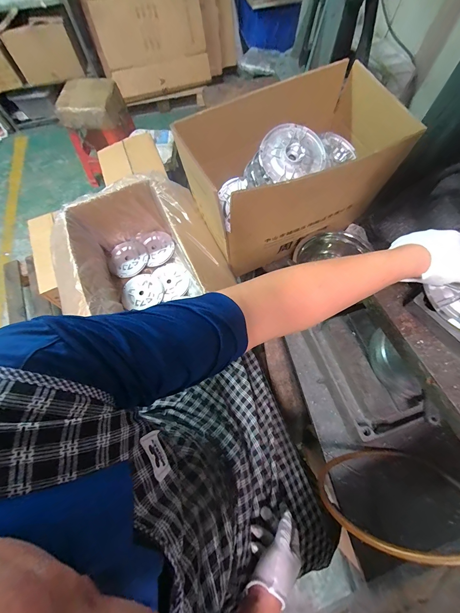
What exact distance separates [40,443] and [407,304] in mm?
453

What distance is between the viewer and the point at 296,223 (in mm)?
657

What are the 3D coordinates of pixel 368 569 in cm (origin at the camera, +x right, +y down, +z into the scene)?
(27.4, 52.0, 52.2)

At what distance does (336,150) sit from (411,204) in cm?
35.0

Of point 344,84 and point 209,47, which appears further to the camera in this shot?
point 209,47

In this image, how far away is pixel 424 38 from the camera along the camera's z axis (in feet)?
3.588

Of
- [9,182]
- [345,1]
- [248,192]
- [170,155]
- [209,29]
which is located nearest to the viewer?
[248,192]

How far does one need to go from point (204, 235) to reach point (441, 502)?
2.721 ft

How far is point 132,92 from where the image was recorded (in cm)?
180.9

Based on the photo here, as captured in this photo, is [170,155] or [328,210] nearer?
[328,210]

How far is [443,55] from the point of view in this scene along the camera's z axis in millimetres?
1028

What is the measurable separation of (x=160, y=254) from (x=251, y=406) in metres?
0.573

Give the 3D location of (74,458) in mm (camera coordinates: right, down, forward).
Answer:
(-104, 102, 176)

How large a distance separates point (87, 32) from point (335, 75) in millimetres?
1747

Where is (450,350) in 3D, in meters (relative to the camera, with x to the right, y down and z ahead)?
(0.307, 0.062, 0.367)

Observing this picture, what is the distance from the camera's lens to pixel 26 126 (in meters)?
2.059

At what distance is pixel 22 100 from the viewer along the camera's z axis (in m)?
1.986

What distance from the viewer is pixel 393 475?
568mm

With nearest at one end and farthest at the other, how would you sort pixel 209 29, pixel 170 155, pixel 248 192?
pixel 248 192 → pixel 170 155 → pixel 209 29

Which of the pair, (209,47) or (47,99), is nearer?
(209,47)

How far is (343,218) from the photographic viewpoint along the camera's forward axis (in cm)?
75.9

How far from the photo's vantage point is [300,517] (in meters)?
0.539

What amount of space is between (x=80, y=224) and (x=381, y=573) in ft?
3.542
